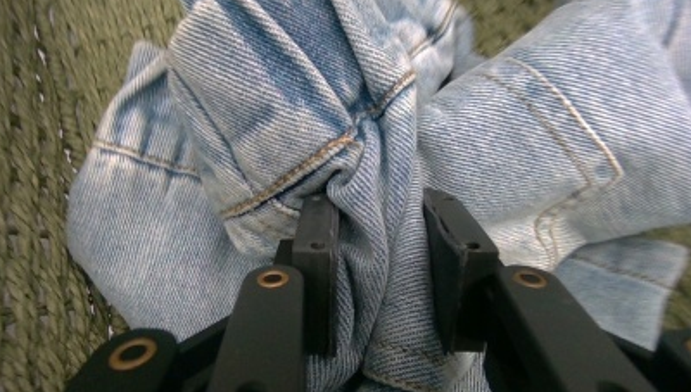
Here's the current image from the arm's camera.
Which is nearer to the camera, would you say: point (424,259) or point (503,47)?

Point (424,259) is closer.

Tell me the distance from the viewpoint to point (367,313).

Point (367,313) sits about 86 millimeters away.

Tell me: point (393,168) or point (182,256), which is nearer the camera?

Point (393,168), I think.

